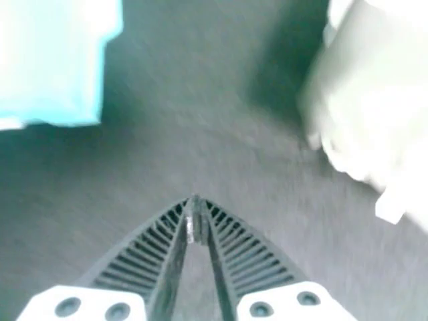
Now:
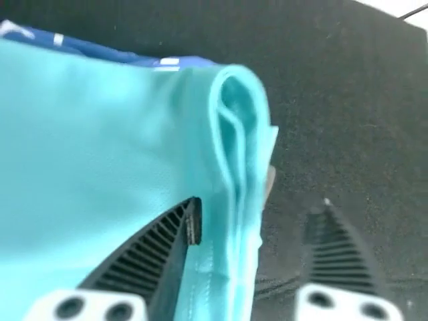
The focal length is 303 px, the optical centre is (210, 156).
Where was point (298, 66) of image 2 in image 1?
out of view
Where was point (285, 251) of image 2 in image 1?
out of view
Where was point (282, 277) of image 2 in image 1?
out of view
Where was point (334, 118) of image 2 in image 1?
out of view
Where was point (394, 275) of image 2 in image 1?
out of view
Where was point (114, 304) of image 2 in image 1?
on the gripper
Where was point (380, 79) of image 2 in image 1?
out of view
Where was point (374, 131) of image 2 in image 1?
out of view
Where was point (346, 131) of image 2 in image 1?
out of view
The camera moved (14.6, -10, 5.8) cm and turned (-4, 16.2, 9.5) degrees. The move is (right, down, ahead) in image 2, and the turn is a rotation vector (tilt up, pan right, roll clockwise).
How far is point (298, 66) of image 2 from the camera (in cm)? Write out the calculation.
Match in image 1: out of view, so can't triangulate
Depth by eye ~ 28.6 cm
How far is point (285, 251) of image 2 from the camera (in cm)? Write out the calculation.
Match in image 1: out of view, so can't triangulate
Depth by eye ~ 25.8 cm
